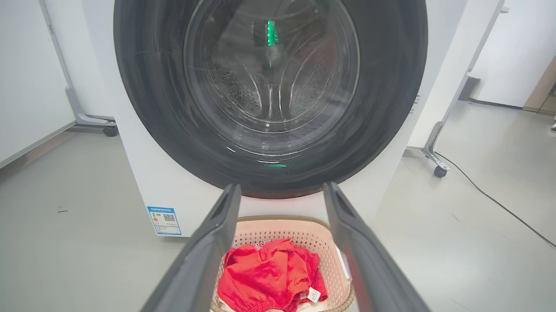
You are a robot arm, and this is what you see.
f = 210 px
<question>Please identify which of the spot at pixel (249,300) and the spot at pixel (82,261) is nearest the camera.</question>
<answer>spot at pixel (249,300)</answer>
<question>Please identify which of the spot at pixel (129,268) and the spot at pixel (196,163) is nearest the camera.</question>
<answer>spot at pixel (196,163)</answer>
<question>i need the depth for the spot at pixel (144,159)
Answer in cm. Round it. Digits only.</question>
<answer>41</answer>
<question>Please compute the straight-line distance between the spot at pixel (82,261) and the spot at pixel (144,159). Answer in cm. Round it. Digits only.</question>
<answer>28</answer>
